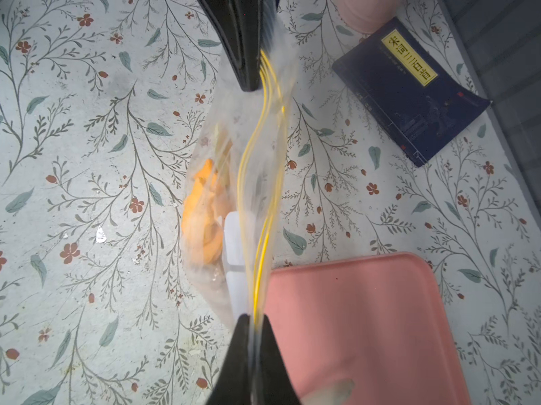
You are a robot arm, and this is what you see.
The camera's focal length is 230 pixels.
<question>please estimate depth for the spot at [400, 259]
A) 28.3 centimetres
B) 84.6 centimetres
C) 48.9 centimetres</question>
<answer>A</answer>
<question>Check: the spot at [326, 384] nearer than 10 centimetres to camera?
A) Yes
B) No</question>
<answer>B</answer>
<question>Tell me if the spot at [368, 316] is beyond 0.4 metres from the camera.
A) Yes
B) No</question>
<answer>B</answer>
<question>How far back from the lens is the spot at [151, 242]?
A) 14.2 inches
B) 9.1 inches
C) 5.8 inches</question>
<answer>B</answer>
